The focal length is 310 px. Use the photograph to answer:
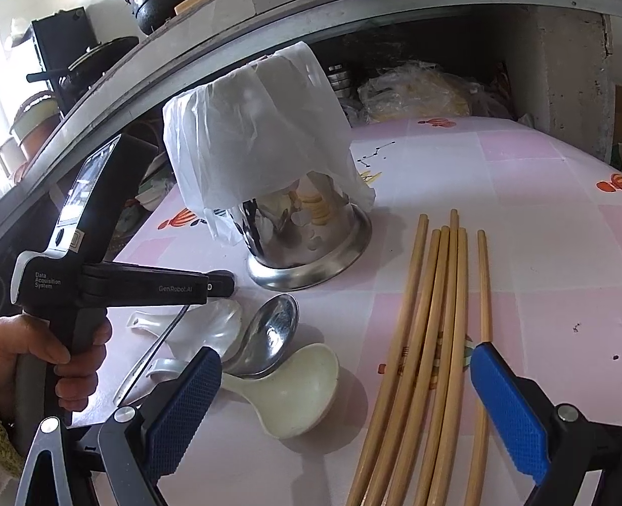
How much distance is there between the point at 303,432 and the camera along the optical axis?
133 mm

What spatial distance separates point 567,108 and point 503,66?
26.7 centimetres

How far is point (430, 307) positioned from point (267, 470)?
0.454ft

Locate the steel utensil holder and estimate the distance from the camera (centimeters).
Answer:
(306, 243), 23.8 centimeters

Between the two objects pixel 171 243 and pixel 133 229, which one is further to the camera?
pixel 133 229

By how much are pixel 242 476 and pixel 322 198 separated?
19.3cm

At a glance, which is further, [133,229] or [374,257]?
[133,229]

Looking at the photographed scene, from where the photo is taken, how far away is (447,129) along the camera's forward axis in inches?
15.61

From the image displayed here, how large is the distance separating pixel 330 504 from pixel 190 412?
90 mm

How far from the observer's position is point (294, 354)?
0.584 ft

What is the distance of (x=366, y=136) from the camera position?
1.490ft

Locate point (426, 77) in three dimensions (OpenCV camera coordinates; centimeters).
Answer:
(19.3, -30.9, 45.4)

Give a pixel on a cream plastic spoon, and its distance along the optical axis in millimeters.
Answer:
(295, 390), 162 millimeters

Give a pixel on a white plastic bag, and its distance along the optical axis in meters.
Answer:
[256,130], 0.175 meters

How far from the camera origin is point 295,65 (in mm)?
173

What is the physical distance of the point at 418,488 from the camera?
104mm

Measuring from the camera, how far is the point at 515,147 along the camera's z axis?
308 mm

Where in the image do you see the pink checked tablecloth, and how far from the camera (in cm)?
(573, 243), 17.4 cm

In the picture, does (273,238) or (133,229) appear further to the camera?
(133,229)

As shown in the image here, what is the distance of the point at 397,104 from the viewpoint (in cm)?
48.6

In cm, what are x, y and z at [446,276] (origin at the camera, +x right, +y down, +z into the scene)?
(9.3, 1.6, 19.8)
